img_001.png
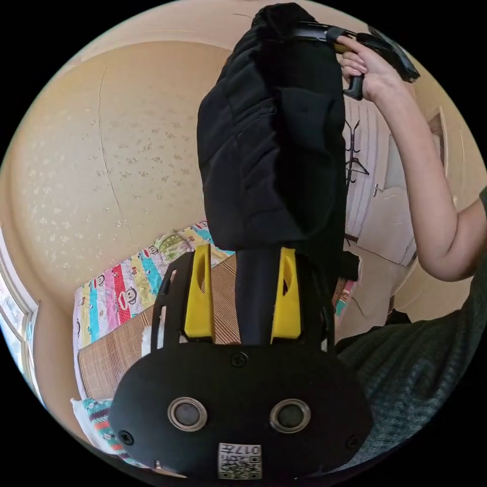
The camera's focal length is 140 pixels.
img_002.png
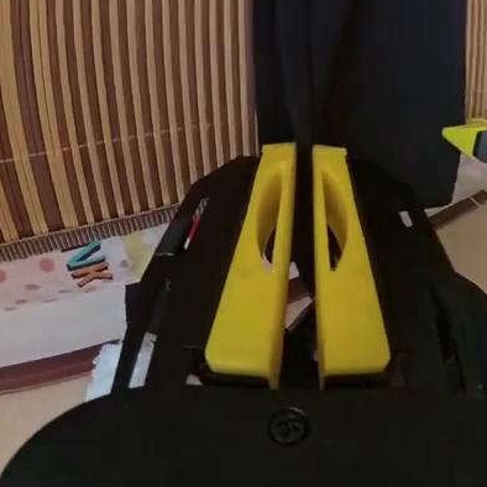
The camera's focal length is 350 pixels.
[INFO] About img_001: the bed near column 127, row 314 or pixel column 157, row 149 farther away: Pixel column 157, row 149.
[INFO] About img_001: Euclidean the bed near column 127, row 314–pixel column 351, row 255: 155.6 cm.
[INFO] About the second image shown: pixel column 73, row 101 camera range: 18.2 cm.
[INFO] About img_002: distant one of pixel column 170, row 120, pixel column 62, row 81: Pixel column 170, row 120.
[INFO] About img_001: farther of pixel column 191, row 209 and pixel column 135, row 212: Pixel column 191, row 209.
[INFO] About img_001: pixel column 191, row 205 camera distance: 140.1 cm.
